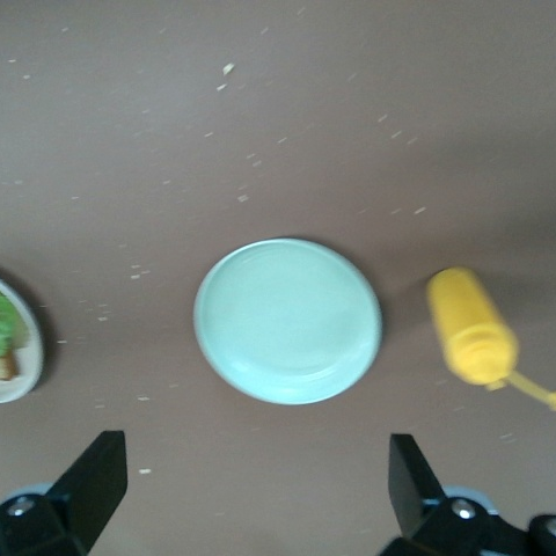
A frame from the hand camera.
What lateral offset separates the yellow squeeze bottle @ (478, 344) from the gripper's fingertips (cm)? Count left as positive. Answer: -15.1
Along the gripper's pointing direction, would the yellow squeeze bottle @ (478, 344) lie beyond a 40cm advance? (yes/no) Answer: No.
